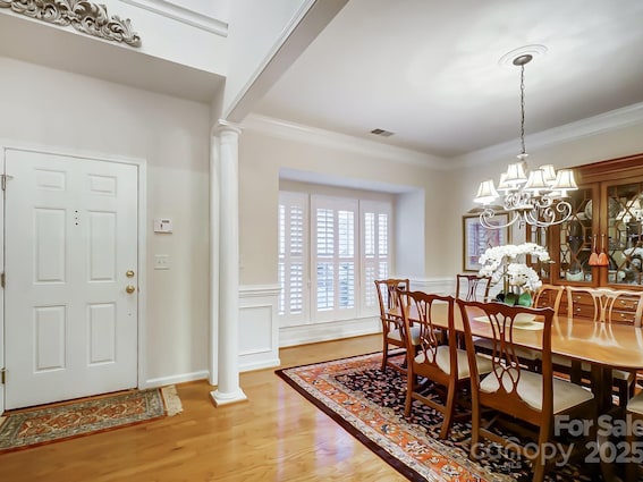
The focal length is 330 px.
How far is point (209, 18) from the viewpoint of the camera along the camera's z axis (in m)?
2.71

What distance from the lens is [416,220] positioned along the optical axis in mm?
5308

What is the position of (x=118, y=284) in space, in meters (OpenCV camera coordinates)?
(-1.80, 0.38, 2.86)

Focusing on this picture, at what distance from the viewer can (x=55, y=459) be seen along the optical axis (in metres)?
1.95

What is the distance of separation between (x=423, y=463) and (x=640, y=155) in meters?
3.45

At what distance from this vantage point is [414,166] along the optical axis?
5.07m

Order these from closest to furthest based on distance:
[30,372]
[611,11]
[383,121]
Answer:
[611,11] < [30,372] < [383,121]

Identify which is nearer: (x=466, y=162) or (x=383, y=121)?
(x=383, y=121)

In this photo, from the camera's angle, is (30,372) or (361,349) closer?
(30,372)

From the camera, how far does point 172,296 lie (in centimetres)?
309

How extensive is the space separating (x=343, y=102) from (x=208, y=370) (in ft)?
9.84

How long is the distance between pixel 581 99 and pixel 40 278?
5.12m

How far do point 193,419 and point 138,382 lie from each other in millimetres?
820

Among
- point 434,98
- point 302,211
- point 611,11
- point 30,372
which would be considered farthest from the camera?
point 302,211

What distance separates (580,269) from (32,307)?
520 centimetres

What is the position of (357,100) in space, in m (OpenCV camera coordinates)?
(0.36, -1.40, 3.33)

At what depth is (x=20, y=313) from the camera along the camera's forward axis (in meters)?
2.51

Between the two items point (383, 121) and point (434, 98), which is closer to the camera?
point (434, 98)

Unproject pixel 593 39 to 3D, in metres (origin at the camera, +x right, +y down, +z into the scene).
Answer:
(1.88, -1.40, 2.38)

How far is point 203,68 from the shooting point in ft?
8.87

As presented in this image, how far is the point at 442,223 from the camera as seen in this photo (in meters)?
5.38

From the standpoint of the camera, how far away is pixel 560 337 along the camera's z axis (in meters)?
2.17

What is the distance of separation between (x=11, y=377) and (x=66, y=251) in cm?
103
